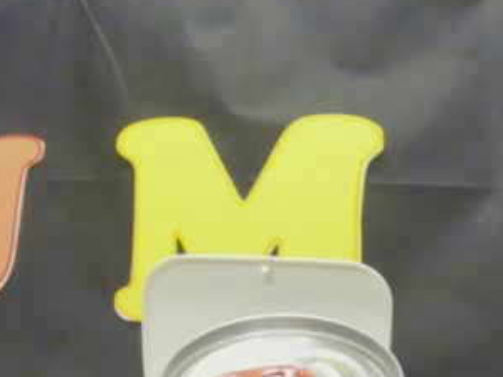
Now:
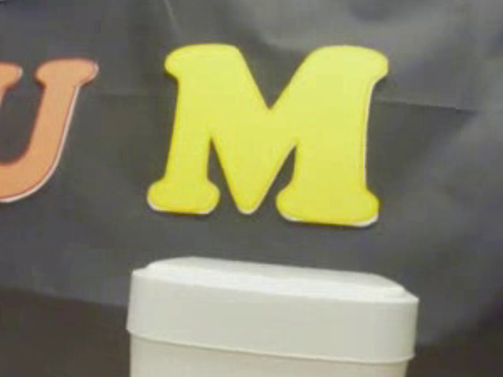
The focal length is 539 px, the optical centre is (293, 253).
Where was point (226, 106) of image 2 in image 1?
[191, 198]
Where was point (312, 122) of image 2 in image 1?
[293, 214]
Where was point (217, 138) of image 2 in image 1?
[185, 237]
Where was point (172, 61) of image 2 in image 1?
[125, 140]
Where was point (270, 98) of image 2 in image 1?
[242, 186]
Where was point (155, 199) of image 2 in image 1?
[122, 307]
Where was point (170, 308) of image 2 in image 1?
out of view
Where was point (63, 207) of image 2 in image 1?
[26, 313]
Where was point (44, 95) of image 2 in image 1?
out of view
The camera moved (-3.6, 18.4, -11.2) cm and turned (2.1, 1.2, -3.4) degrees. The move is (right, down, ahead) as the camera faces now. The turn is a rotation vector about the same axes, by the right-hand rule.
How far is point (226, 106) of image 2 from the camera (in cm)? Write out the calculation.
Match in image 1: (191, 198)
Lens distortion: too large to triangulate
Depth ≈ 78.5 cm
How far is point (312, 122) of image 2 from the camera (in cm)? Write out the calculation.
Match in image 1: (293, 214)
Lens distortion: too large to triangulate
Depth ≈ 77.0 cm
